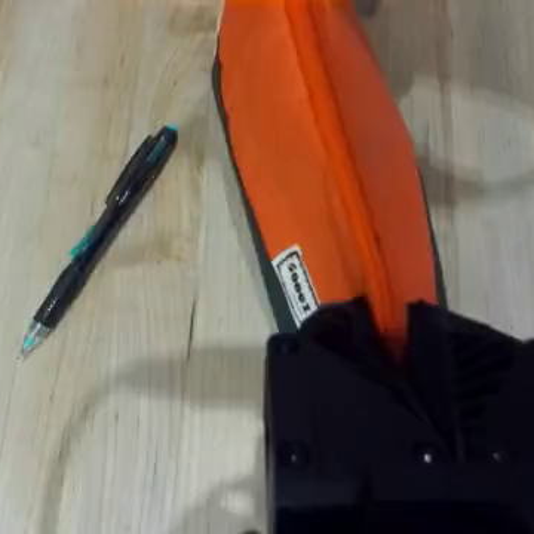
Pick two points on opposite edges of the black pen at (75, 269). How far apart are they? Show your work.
True size: about 14.7 cm
Endpoints: (21, 350), (172, 126)
Apparent size = sqrt((172 - 21)^2 + (350 - 126)^2) = 270 px
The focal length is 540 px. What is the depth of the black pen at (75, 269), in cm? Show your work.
Depth = focal length * true size / apparent size = 540 * 14.7 / 270 = 29.4 cm
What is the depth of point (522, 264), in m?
0.27
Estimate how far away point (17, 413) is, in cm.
27.7
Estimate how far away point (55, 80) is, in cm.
33.1
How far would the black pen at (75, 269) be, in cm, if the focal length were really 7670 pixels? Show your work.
Depth = focal length * true size / apparent size = 7670 * 14.7 / 270 = 417.6 cm
